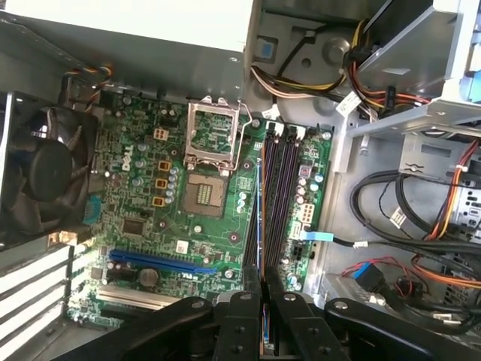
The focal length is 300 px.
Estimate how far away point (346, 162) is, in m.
0.30
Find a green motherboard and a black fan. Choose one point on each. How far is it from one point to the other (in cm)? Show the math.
Green motherboard: at (167, 210), depth ≈ 30.6 cm
Black fan: at (50, 144), depth ≈ 19.9 cm
Offset in the image plane ≈ 7.6 cm
Depth offset = 30.6 - 19.9 = 10.7 cm
Distance = √(offset in the image plane² + depth offset²) = √(7.6² + 10.7²) = 13.1 cm
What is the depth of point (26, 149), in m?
0.18
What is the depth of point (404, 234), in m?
0.31
